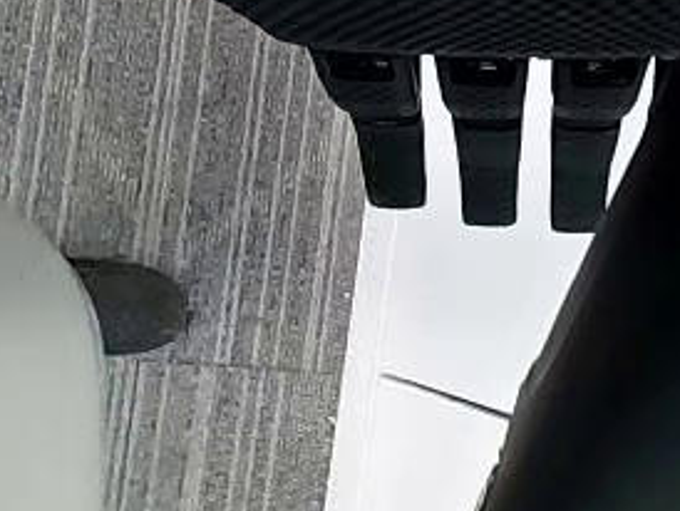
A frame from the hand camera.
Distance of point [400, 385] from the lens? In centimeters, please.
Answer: Point [400, 385] sits about 54.6cm away.
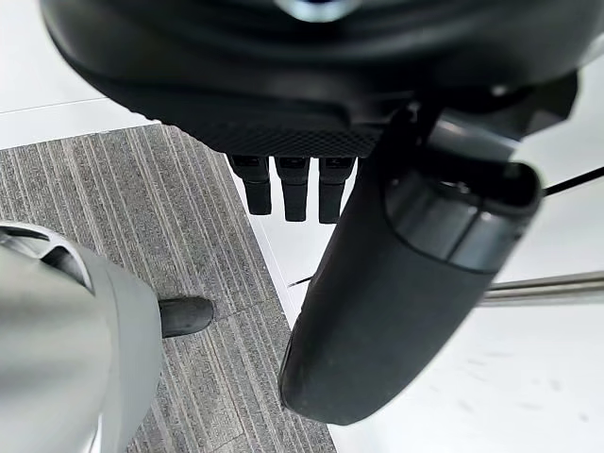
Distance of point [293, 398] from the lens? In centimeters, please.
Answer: Point [293, 398] sits about 8.5cm away.
